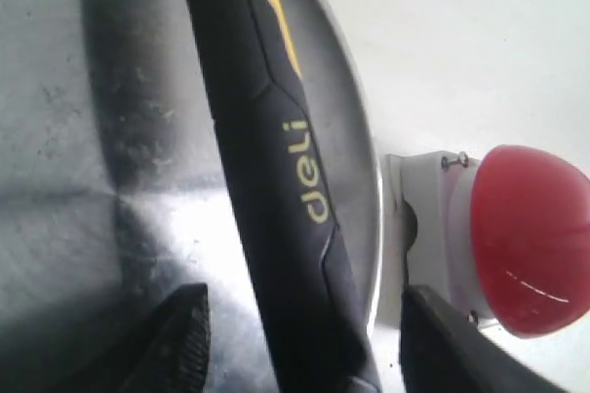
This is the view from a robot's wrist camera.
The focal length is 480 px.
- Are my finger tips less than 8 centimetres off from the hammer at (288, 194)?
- Yes
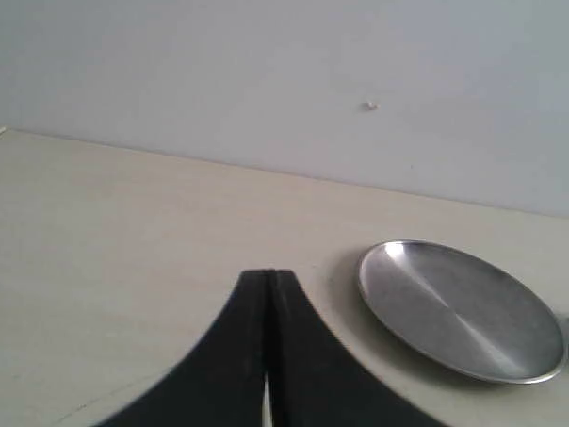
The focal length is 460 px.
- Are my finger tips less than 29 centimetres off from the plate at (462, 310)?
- No
